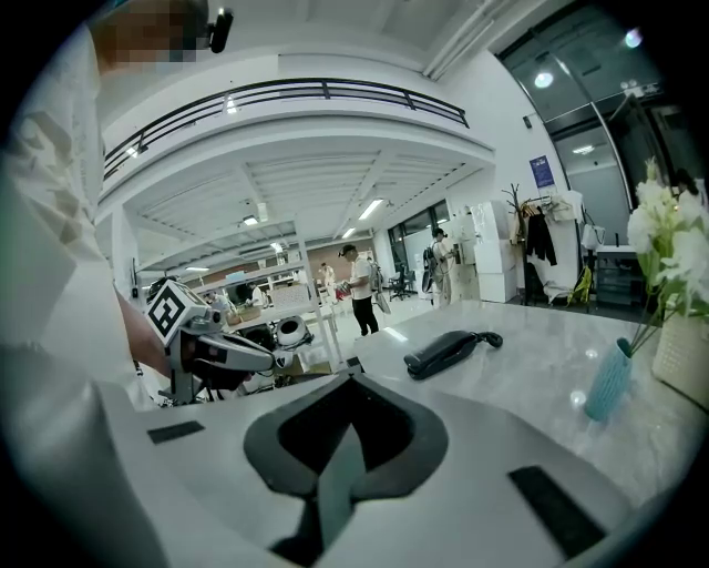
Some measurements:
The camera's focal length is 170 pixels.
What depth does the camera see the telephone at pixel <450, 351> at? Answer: 329 millimeters
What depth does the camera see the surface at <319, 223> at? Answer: 4473 millimeters
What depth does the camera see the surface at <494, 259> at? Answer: 2217 millimeters
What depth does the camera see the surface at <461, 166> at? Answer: 2532 millimeters
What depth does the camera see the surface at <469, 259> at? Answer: 2773 millimeters
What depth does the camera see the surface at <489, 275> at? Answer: 2394 millimeters
